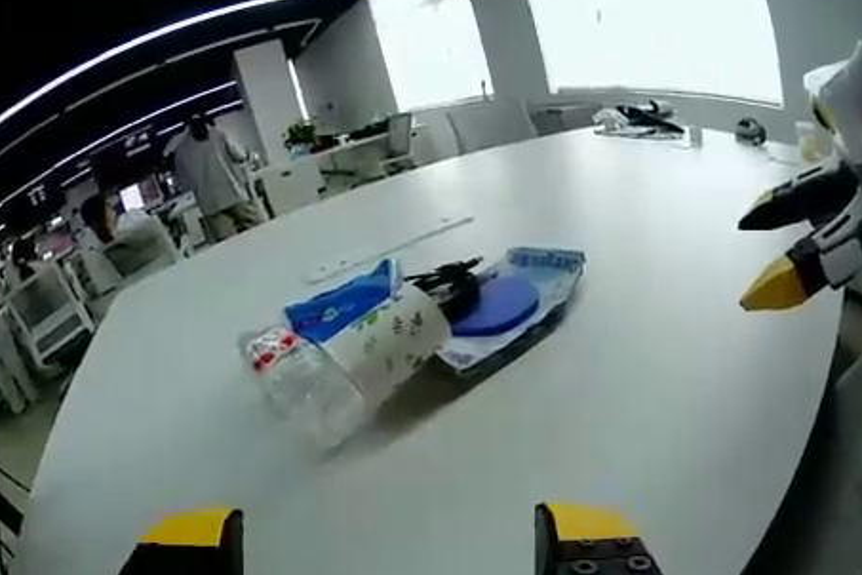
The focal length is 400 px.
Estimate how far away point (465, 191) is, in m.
0.821
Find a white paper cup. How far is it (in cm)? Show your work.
Position in the image: (383, 347)
Edges: (349, 376), (438, 307)
Apparent span = sqrt((438 - 349)^2 + (376 - 307)^2) = 113 px
Real span ≈ 7.9 cm
Distance from the camera = focal length * real span / apparent span = 400 * 7.9 / 113 = 28.0 cm
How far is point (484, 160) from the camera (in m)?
1.098
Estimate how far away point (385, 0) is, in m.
3.449
